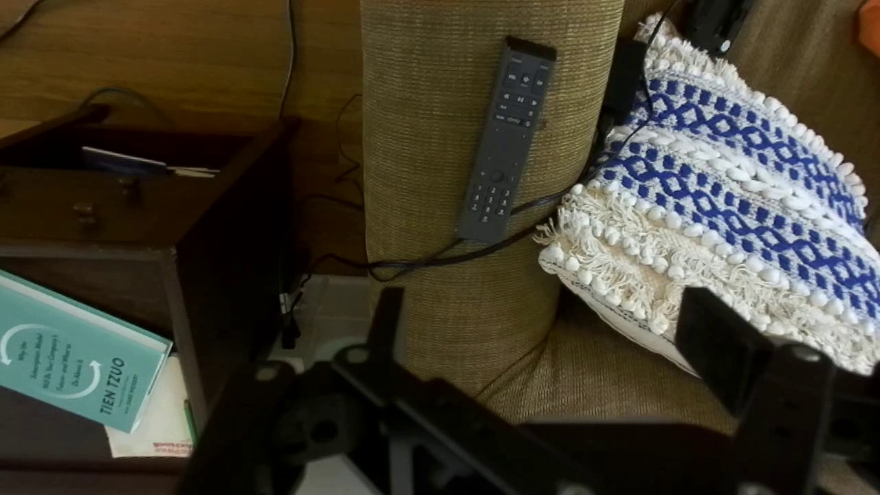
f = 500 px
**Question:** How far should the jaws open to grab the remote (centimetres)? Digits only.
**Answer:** 4.5

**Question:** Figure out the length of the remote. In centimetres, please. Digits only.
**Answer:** 17.9

